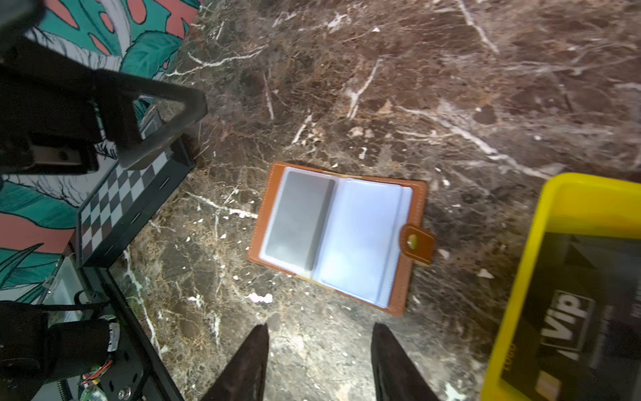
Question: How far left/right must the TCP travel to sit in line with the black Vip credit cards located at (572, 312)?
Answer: Right 13.6cm

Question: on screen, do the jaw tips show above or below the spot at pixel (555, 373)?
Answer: Above

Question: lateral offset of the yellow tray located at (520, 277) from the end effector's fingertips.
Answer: Right 11.1cm

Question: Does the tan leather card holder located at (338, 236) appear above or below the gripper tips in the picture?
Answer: Above

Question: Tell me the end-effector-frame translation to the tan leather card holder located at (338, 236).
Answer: Right 2.1cm, down 2.8cm and forward 11.3cm

